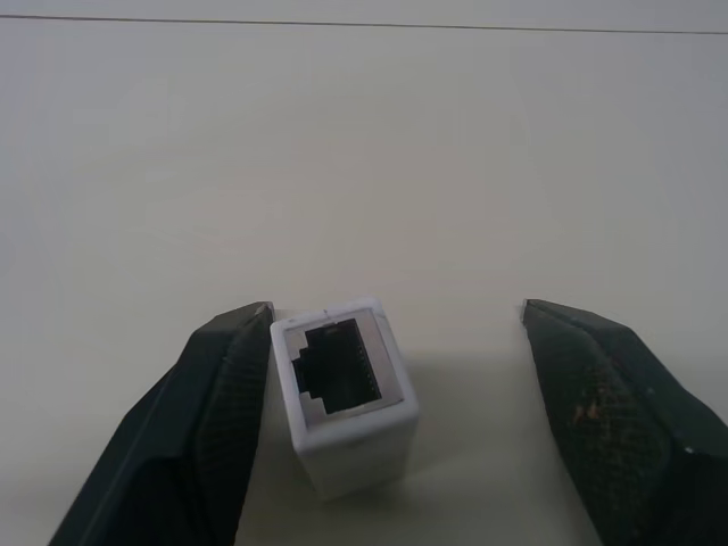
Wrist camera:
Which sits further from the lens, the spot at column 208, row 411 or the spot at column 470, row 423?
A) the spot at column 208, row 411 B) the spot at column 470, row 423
B) the spot at column 470, row 423
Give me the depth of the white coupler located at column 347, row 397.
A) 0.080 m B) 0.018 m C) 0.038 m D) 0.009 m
A) 0.080 m
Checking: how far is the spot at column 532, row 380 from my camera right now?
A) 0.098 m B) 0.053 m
A) 0.098 m
